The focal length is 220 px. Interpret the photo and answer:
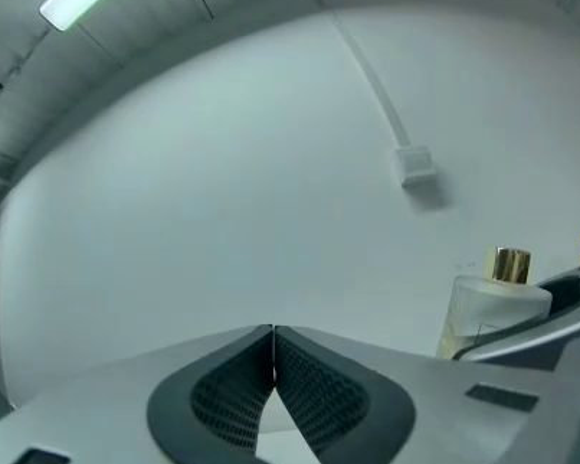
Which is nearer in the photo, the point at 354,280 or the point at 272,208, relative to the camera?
the point at 354,280

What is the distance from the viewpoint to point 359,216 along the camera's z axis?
1.723 ft

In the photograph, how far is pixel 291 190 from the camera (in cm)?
57.3

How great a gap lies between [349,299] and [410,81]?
69.1 cm

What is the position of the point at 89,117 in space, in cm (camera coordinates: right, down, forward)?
(-125.4, -71.5, 94.8)

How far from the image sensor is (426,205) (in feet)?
1.631

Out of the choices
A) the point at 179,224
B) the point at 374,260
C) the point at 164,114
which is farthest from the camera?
the point at 164,114

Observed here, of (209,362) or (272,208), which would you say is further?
(272,208)

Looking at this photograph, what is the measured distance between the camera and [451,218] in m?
0.478

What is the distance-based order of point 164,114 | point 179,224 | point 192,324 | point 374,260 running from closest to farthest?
point 374,260 → point 192,324 → point 179,224 → point 164,114

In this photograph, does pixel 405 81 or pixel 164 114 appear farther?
pixel 164 114

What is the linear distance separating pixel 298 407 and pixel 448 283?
0.522 metres

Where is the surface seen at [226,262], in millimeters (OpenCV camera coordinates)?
(-171, 85, 571)

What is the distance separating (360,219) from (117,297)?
32.73 inches

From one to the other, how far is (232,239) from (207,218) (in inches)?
4.24

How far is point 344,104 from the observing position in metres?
0.596

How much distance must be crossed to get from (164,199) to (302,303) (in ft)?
1.809

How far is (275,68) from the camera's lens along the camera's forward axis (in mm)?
685

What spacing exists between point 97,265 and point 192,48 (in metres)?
1.142

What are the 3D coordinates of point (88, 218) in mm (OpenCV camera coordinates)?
(-892, -51, 743)

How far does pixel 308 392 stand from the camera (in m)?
0.079

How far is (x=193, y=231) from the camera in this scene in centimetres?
61.1

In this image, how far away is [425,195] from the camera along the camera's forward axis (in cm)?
50.2
